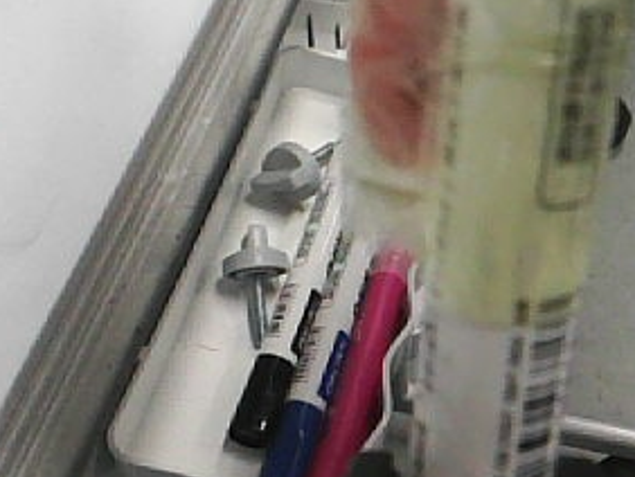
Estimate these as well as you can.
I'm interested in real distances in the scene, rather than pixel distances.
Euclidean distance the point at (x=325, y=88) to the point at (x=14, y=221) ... 273 mm.
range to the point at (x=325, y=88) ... 495 mm.
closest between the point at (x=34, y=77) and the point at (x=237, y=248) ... The point at (x=34, y=77).
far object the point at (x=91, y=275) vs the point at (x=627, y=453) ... The point at (x=627, y=453).
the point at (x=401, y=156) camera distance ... 100 mm.
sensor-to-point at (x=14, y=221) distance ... 238 mm.
